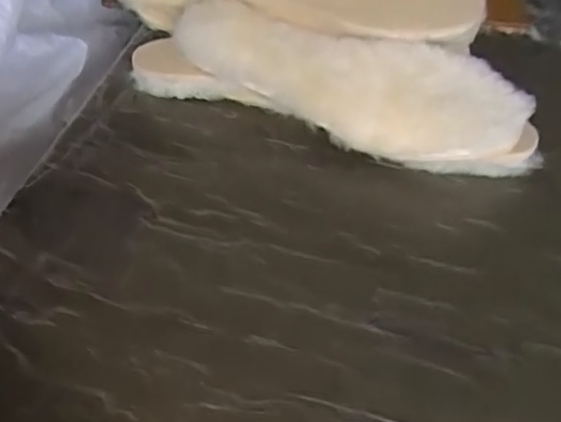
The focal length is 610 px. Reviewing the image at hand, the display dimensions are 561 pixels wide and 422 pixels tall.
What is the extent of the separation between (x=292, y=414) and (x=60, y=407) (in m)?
0.128

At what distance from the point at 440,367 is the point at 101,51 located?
486mm

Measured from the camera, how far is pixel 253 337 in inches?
14.96

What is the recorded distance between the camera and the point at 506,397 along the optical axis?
370 mm

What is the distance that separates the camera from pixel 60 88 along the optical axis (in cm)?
60.1

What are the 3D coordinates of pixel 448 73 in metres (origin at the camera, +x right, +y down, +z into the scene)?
(0.130, -0.106, 0.480)

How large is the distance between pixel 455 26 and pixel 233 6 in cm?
18.0

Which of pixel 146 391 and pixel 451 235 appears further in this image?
pixel 451 235

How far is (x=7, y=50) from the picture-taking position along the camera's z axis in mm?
549

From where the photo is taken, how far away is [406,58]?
49.0 cm

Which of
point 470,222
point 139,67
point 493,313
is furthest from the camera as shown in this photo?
point 139,67

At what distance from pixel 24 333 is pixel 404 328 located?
233 millimetres

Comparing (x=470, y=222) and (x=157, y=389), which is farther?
(x=470, y=222)

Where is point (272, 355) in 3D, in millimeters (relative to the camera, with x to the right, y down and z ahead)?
(-5, 87, 373)

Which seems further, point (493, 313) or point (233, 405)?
point (493, 313)

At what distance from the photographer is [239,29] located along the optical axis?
0.500m

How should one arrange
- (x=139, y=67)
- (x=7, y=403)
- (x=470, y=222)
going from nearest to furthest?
(x=7, y=403) → (x=470, y=222) → (x=139, y=67)

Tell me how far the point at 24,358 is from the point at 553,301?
1.113ft

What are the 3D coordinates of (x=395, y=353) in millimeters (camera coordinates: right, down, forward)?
(70, 87, 384)

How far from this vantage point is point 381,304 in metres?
0.408

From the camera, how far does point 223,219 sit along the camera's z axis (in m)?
0.441

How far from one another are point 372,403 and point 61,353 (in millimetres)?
182

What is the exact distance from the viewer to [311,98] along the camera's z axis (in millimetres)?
480
